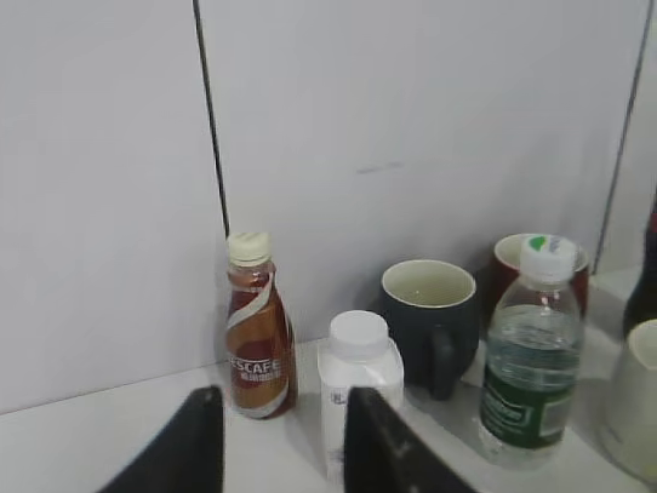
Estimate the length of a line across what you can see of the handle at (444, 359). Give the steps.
Real size ~ 5.5 cm
Edges: (443, 399), (445, 330)
Size in pixels = sqrt((445 - 443)**2 + (399 - 330)**2) = 69 px
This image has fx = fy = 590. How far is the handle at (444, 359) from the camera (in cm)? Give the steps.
Depth = focal length * real size / size in pixels = 590 * 5.5 / 69 = 47.0 cm
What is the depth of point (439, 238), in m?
0.586
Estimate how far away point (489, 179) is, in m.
0.571
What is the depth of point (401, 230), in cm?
56.9
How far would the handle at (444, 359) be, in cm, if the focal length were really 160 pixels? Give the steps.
Depth = focal length * real size / size in pixels = 160 * 5.5 / 69 = 12.8 cm
